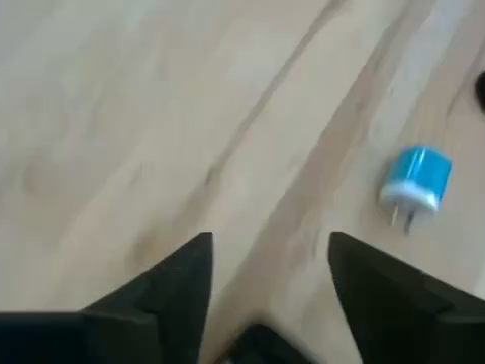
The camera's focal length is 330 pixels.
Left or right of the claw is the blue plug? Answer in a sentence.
The answer is right.
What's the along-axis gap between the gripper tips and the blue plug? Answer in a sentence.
The blue plug is 80 mm ahead.
